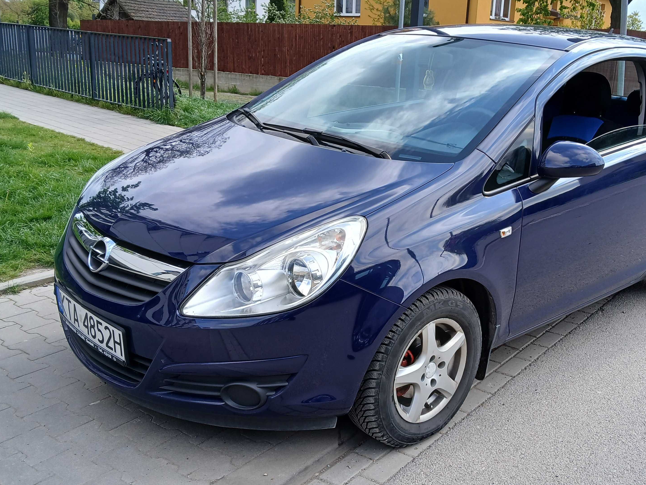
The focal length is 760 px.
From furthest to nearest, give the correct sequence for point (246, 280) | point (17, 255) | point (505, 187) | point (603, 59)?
point (17, 255) → point (603, 59) → point (505, 187) → point (246, 280)

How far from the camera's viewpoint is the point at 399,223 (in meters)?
2.97

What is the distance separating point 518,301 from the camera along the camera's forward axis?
11.5ft

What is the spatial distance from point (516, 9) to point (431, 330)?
94.3ft

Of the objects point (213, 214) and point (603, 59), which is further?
point (603, 59)

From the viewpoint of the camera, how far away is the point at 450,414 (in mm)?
3364

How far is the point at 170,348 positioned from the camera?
9.25 feet

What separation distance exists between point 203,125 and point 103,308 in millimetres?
1652

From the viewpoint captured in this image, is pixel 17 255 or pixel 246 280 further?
pixel 17 255

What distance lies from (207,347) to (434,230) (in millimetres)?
1007

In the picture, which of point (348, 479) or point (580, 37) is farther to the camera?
point (580, 37)

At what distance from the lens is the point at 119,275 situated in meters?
3.03

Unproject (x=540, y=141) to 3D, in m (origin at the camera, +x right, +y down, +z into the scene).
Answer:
(1.03, -0.48, 3.52)

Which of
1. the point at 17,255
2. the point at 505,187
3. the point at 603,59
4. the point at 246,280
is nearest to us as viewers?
the point at 246,280

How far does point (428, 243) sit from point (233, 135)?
137 cm

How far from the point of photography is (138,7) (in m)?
40.0

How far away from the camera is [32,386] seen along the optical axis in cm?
362

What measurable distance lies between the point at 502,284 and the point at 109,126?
8.98 metres

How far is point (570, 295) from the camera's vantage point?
12.7 ft

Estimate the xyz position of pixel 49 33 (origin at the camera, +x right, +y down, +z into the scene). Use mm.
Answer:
(-5221, -3987, 14910)

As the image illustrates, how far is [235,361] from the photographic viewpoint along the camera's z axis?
277 cm

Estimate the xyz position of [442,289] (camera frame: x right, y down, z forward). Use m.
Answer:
(0.50, 0.19, 3.11)

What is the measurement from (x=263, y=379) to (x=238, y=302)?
0.31 metres
